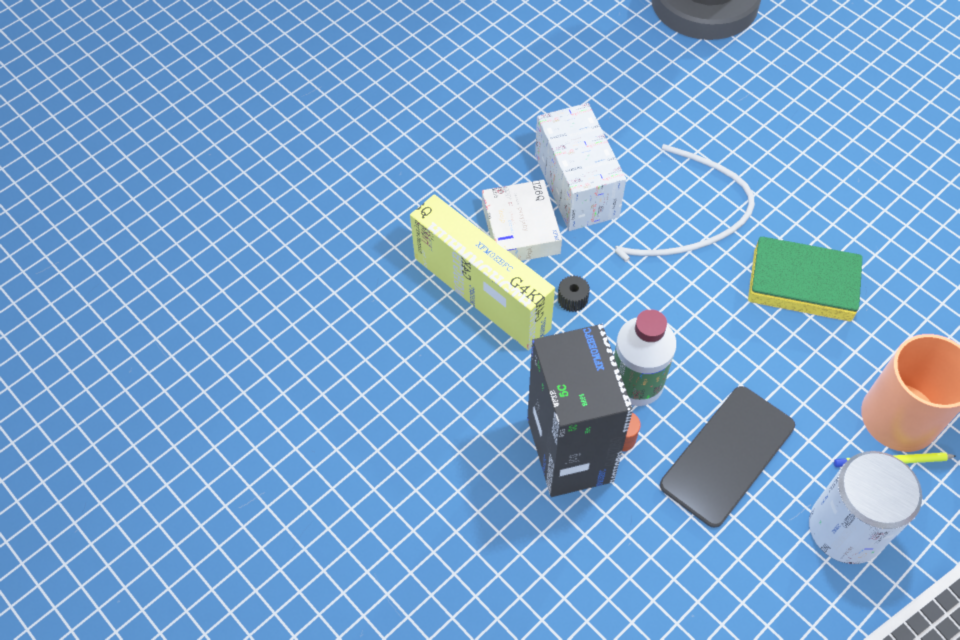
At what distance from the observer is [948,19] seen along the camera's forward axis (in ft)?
4.529

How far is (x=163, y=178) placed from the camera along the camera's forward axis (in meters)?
1.262

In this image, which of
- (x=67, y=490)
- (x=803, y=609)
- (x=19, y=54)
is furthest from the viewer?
(x=19, y=54)

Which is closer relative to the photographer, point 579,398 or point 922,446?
point 579,398

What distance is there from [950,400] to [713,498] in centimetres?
26.1

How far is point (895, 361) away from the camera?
1.005 meters

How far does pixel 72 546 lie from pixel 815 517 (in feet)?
2.386

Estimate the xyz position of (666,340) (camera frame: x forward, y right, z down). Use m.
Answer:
(1.022, 0.183, 0.020)

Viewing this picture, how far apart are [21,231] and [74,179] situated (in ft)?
0.295

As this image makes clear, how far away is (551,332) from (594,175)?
183 millimetres

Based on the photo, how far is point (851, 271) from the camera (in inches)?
45.25

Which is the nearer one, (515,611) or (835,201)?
(515,611)

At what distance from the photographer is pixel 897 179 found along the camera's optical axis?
124.7cm

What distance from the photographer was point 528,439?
1.082 m

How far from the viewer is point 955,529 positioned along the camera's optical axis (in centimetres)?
102.7

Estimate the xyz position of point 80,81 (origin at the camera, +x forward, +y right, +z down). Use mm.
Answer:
(1344, -515, -307)

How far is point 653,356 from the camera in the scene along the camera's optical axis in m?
1.020

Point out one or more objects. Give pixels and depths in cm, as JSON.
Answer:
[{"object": "can", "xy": [865, 507], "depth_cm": 92.5}]
